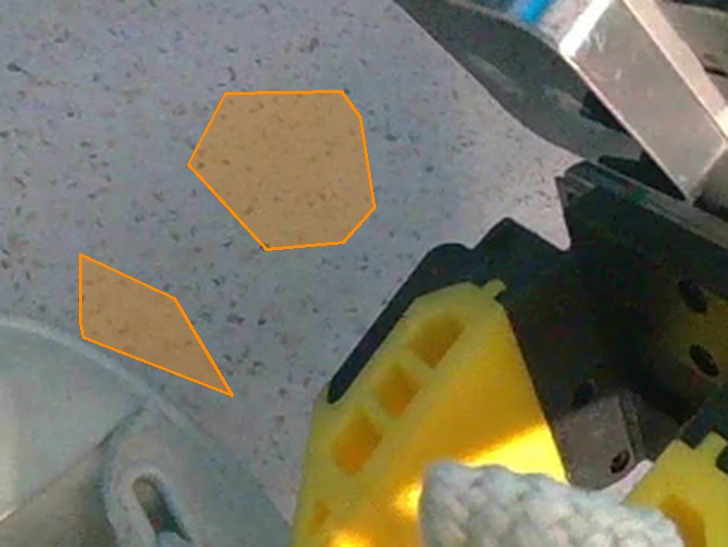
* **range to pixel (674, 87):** 0.108 m
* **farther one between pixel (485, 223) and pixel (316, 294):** pixel (485, 223)
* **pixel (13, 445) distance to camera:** 0.183 m
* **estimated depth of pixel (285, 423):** 0.268 m
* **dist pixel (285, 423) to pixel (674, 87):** 0.182 m
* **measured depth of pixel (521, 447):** 0.173 m
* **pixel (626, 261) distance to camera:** 0.155 m
